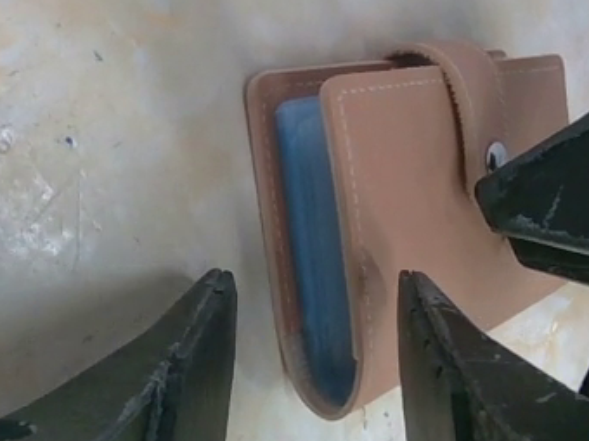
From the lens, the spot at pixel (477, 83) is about 18 centimetres away.
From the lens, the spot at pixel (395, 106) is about 16 centimetres away.
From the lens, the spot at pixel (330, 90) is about 15 centimetres away.
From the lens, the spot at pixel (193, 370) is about 10 centimetres away.
